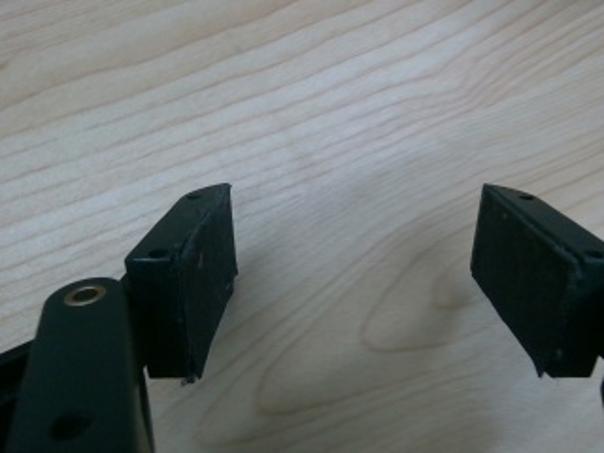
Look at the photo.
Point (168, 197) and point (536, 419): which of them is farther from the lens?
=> Point (168, 197).
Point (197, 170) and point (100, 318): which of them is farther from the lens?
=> Point (197, 170).
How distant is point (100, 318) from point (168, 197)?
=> 2.2 in.
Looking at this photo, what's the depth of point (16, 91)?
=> 5.1 in.
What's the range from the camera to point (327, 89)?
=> 5.1 in.
